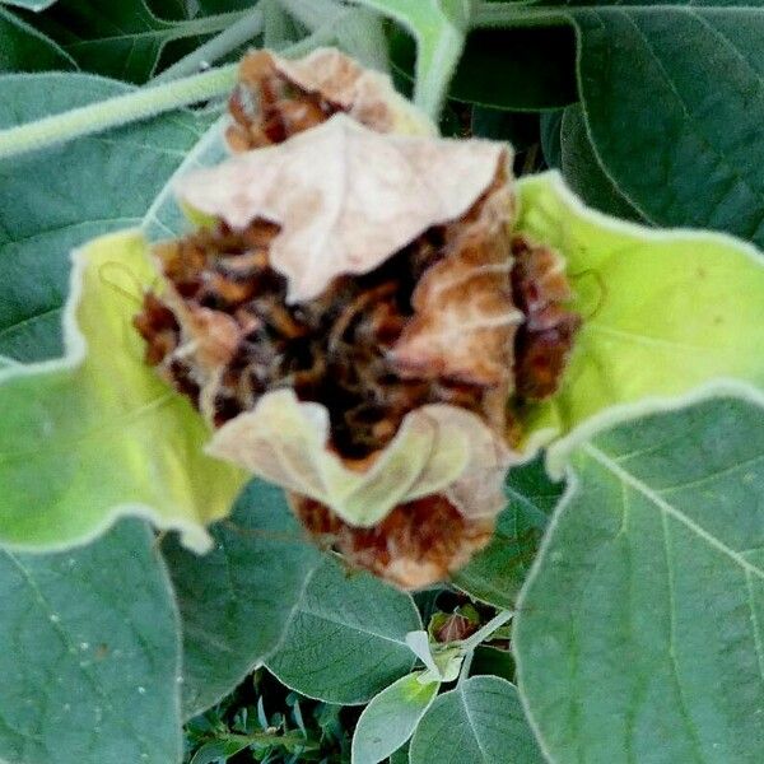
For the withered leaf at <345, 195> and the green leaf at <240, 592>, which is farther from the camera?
The green leaf.
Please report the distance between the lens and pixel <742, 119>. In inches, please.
11.5 inches.
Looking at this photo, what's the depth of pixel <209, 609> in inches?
10.6 inches.
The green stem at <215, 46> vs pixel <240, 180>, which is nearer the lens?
Pixel <240, 180>.
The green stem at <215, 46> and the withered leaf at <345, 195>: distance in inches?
4.7 inches.
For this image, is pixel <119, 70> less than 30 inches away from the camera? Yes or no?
Yes.
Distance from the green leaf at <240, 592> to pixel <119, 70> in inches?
4.4 inches.
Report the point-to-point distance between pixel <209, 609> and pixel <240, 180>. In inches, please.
3.6 inches.
